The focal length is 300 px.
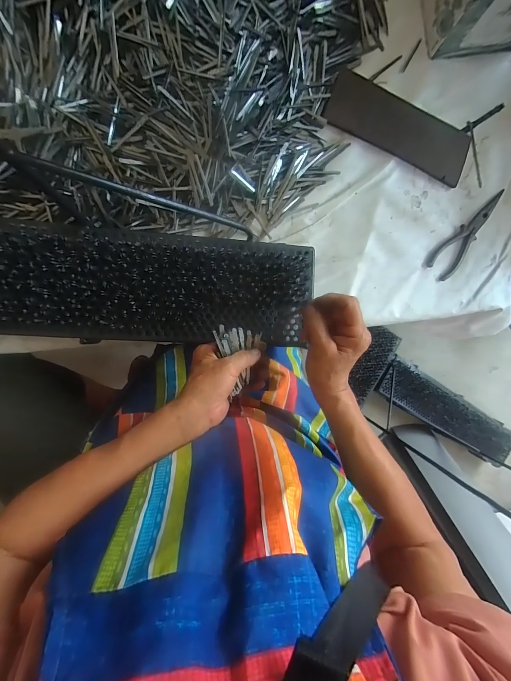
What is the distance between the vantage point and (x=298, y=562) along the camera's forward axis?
0.197 metres

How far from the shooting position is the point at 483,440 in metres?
1.098

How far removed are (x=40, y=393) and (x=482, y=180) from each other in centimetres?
85.5

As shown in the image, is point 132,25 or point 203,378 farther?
point 132,25

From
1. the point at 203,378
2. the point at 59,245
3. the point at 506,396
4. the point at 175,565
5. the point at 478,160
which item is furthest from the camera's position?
the point at 506,396

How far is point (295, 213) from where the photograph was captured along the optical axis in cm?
48.7

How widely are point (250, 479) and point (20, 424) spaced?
430mm

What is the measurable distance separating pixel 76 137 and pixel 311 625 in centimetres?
57.3

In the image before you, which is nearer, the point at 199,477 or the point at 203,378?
the point at 199,477

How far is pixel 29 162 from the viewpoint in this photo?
234 mm

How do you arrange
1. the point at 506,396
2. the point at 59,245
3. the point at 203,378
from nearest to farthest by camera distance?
the point at 203,378 < the point at 59,245 < the point at 506,396

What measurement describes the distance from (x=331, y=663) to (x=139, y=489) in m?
0.189

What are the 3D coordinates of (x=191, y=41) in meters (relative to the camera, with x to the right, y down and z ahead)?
(-0.088, -0.410, 0.410)

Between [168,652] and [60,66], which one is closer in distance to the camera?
[168,652]

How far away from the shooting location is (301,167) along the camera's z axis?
1.566 feet

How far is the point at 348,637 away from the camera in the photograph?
0.181 metres

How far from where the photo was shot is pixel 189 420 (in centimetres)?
31.6

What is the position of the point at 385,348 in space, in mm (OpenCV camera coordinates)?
(450, 27, 1034)

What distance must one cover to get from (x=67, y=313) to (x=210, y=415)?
0.217m

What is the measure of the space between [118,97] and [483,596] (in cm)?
128.1

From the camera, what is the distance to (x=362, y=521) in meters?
0.261

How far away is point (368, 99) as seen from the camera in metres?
0.495

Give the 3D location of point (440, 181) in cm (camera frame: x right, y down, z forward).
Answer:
(31.8, -27.4, 51.4)
